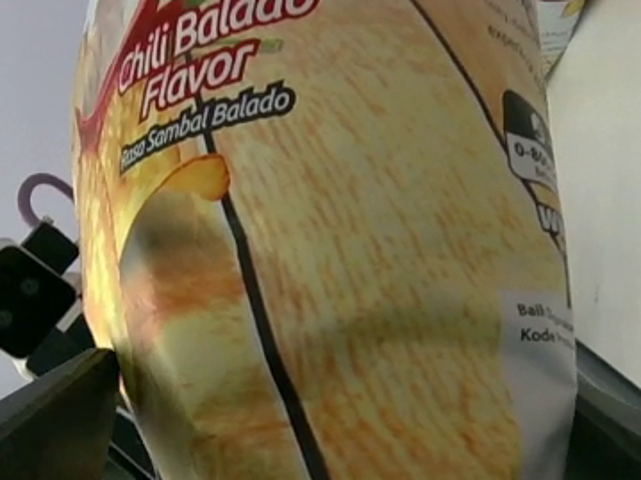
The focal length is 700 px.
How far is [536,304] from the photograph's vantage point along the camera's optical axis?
0.104 metres

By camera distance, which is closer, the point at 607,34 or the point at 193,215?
the point at 193,215

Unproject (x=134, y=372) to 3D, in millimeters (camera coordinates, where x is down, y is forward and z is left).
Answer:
(23, 120, 32)

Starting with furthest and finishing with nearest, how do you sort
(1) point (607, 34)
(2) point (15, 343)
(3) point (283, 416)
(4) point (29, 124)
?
(4) point (29, 124) > (1) point (607, 34) > (2) point (15, 343) > (3) point (283, 416)

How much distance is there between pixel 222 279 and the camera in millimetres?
105

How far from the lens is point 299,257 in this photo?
0.101 metres

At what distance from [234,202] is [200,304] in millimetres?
17

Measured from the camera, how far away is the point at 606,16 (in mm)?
503

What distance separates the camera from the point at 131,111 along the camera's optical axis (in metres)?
0.121

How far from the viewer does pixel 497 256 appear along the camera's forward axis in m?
0.103

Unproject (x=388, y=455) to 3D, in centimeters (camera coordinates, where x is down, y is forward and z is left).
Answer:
(3.0, 9.4, -0.9)

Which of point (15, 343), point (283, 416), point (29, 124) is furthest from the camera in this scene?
point (29, 124)

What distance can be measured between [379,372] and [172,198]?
0.043m

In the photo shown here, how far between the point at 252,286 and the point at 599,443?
0.179 feet

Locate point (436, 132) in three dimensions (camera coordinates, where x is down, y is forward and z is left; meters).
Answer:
(-0.016, 0.105, -0.017)

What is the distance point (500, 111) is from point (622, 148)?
41.1 centimetres

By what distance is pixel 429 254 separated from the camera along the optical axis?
0.100m

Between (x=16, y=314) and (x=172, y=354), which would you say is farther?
(x=16, y=314)

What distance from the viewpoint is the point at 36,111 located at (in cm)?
79.1

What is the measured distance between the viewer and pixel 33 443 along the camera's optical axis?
4.09 inches

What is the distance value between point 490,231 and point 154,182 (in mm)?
54

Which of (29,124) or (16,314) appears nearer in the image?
(16,314)

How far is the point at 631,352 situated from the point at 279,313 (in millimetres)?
428
